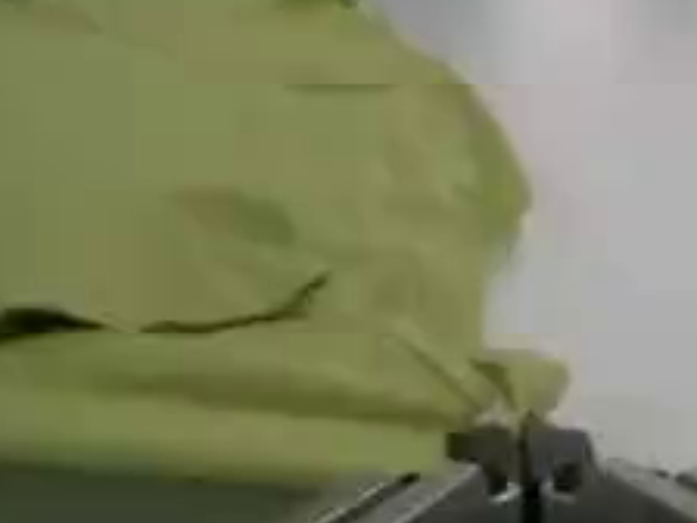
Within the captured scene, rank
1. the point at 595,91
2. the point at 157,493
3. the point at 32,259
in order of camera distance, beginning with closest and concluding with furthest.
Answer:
the point at 157,493 < the point at 32,259 < the point at 595,91

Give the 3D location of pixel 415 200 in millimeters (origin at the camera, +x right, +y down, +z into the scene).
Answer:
(23, -21, 348)

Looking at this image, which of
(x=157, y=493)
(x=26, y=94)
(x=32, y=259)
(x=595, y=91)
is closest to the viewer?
(x=157, y=493)

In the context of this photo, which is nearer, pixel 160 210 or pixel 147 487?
pixel 147 487

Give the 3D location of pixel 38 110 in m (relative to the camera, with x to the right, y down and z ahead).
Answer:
(-0.109, -0.054, 0.386)

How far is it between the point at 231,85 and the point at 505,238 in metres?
0.133

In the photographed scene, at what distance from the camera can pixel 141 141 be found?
1.212ft

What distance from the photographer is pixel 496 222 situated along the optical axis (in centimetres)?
34.9

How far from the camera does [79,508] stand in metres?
0.246

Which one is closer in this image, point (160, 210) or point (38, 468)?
point (38, 468)

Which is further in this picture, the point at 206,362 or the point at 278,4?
the point at 278,4

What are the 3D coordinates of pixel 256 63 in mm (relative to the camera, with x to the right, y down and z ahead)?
(-37, -84, 443)

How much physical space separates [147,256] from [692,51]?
306 mm

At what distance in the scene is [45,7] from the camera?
464mm

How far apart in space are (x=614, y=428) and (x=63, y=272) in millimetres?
158

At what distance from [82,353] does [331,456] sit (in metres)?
0.073

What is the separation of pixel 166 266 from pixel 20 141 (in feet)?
0.308

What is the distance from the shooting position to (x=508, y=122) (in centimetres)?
41.3

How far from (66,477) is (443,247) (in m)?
0.131

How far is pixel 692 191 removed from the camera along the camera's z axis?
0.377 metres

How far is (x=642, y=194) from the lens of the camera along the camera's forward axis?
37.3cm

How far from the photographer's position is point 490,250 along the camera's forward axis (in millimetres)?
337

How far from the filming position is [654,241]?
0.346 metres
